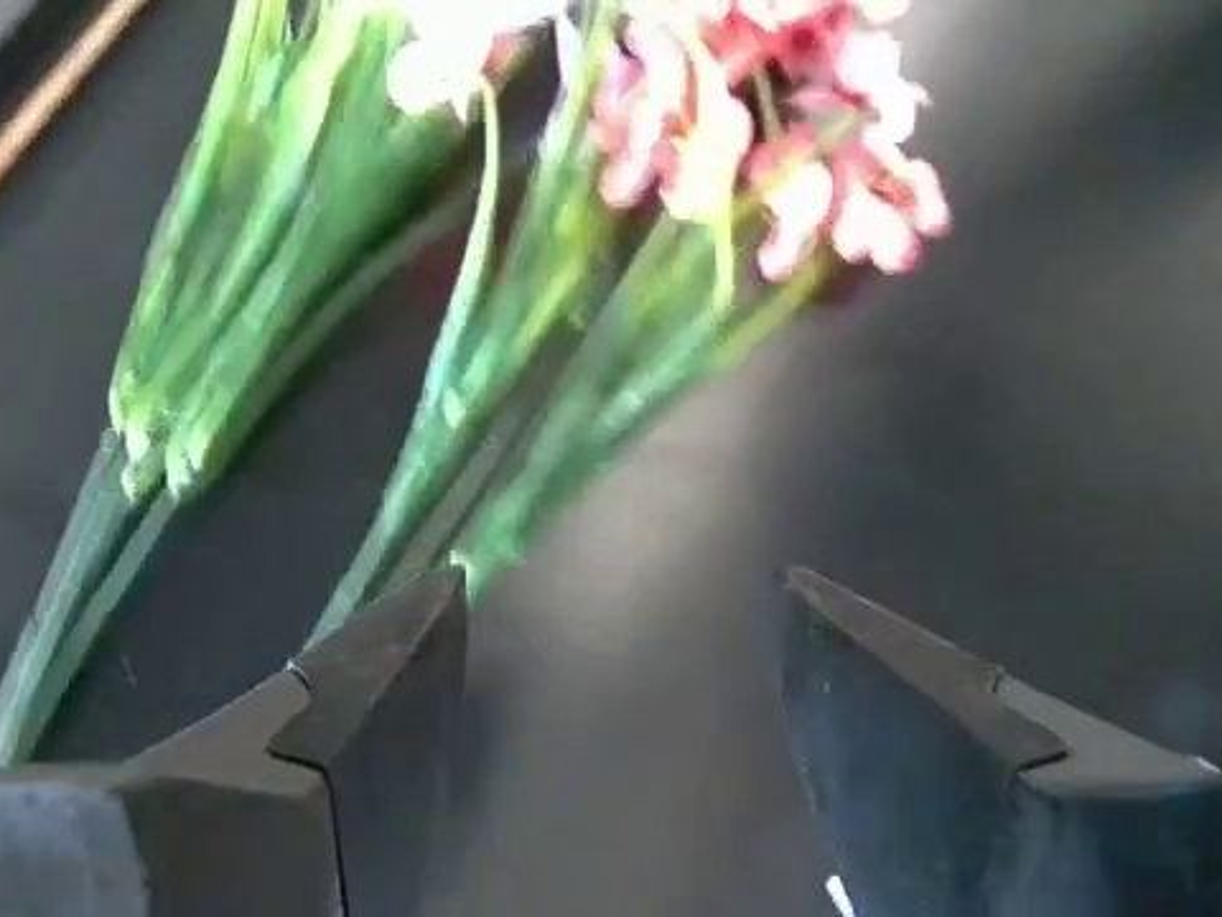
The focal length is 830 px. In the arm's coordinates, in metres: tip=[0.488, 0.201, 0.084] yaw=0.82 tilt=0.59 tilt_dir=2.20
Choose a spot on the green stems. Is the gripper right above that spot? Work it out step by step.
Green stems: pixel (423, 477)
Spot straight below the gripper: (553, 630)
Offset right in the image ≈ -0.031 m
Offset up in the image ≈ 0.033 m
Image right, in the arm's axes = (cos(yaw), sin(yaw)) = (cos(0.82), sin(0.82)) = (0.682, 0.731)
Image up, in the arm's axes = (-sin(yaw), cos(yaw)) = (-0.731, 0.682)
Move = offset right * image right + offset up * image up = -0.031 * (0.682, 0.731) + 0.033 * (-0.731, 0.682) = (-0.045, 0.000) m
Goal = tip + move = (0.488, 0.201) + (-0.045, 0.000) = (0.443, 0.201) m
Distance to move = sqrt((-0.045)^2 + 0.000^2) = 0.045 m
Lined up (within 0.02 m)? 0.045 >= 0.02, so no
